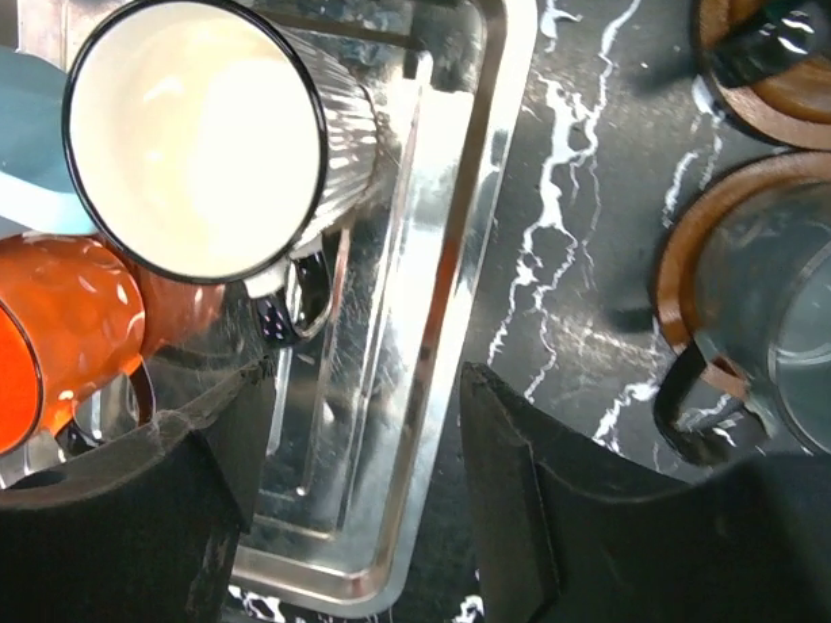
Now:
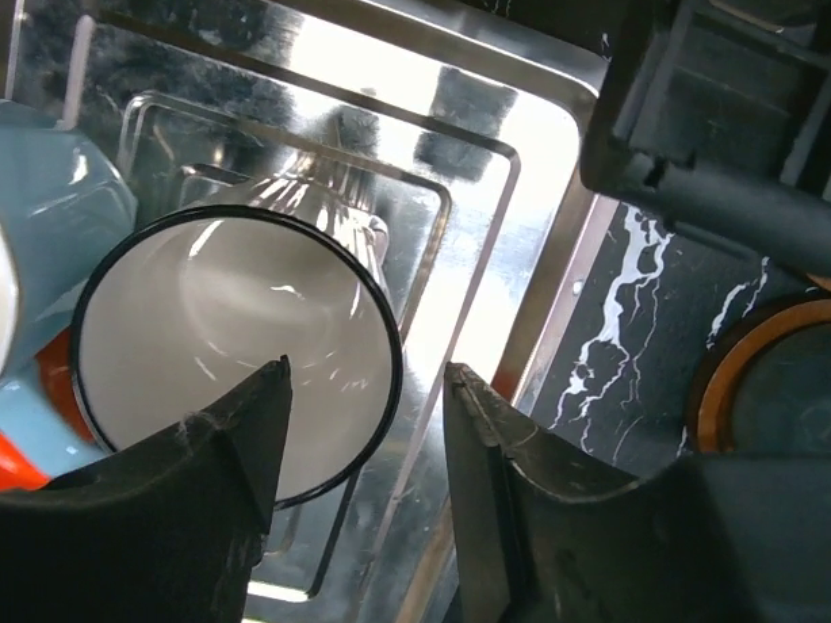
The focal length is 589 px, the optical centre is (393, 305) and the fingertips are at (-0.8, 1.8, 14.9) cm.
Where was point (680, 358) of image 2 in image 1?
[634, 239]
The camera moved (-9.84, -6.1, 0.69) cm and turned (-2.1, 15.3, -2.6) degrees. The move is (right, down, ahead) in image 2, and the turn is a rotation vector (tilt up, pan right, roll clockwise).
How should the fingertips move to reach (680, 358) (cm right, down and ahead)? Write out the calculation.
In image 1: (634, 239)
Lens distortion: small
Without the rotation = (634, 239) rotated by (2.1, -15.3, 2.6) degrees = (468, 229)
Disparity in x = 468 - 680 = -212 px
Pixels from centre = 468 - 393 = 75 px
Depth = (focal length * move right - pixels from centre * move ahead) / disparity = (589 * (-9.84) - 75 * 0.69) / (-212) = (-5795.76 - 51.75) / (-212) = -5847.51 / (-212) = 27.6 cm
Right of the camera = (x - centre x) * depth / focal length = (680 - 393) * 27.6 / 589 = 13.4 cm
Down from the camera = (y - centre y) * depth / focal length = (358 - 305) * 27.6 / 589 = 2.5 cm
Offset = (right, down, depth) - fingertips = (13.4, 2.5, 27.6) - (-0.8, 1.8, 14.9) = (14.2, 0.7, 12.7) cm
Between the fingers? no
